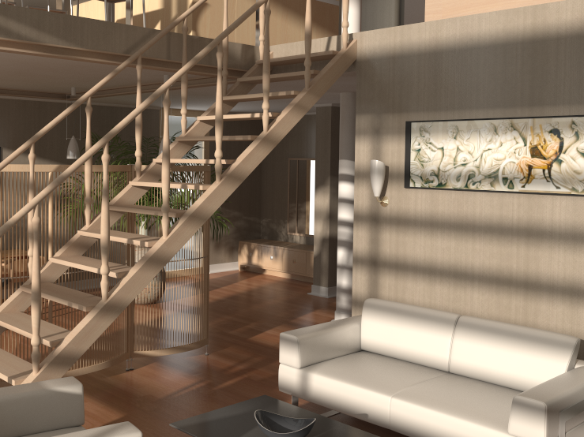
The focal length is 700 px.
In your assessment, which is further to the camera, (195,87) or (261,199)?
(261,199)

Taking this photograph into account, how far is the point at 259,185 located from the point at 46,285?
6.65 m

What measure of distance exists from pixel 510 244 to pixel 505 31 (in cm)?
140

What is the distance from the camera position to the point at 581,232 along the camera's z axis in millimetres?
4338

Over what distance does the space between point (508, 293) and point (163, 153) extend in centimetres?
241

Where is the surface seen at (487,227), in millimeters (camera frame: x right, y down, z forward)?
(1301, 58, 4763)

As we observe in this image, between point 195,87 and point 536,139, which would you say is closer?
point 536,139

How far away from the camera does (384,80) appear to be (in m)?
5.27

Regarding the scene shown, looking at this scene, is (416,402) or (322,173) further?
(322,173)

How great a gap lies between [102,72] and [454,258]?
353 centimetres

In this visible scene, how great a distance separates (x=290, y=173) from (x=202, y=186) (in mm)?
6125

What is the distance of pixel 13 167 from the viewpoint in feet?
15.3

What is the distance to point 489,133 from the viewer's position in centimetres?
469

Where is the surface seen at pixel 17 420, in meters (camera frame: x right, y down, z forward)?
(-1.28, 0.95, 3.25)

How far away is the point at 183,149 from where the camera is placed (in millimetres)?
5446

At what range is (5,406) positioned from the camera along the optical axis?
3227mm

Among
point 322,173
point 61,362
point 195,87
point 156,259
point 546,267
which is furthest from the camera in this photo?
point 322,173

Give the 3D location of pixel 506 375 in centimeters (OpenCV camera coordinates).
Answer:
(124, 91, 417)

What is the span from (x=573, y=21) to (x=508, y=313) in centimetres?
188

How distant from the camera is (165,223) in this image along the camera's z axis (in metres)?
4.25

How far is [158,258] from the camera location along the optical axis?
13.8ft

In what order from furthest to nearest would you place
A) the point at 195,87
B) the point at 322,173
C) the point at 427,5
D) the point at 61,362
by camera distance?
the point at 322,173, the point at 195,87, the point at 427,5, the point at 61,362

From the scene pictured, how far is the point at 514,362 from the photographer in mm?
4152
